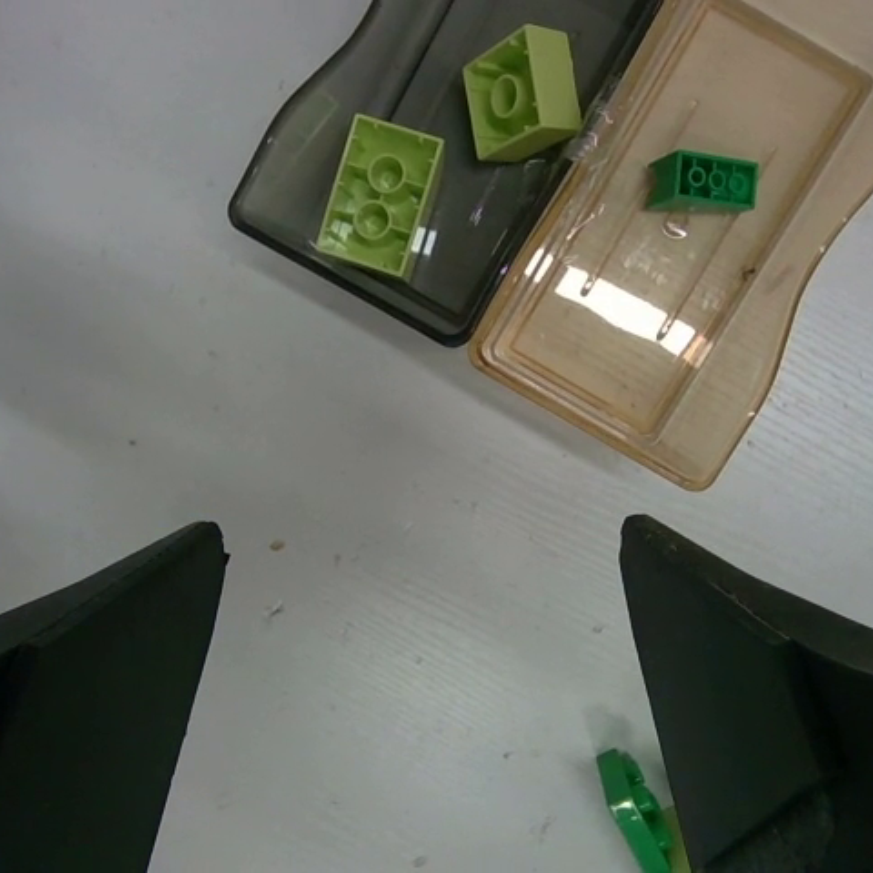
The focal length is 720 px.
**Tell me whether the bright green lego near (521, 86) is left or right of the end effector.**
Right.

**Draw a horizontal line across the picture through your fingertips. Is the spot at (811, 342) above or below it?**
Above.

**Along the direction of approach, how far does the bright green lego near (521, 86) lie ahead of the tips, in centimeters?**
15.1 cm.

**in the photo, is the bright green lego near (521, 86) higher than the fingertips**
Yes.

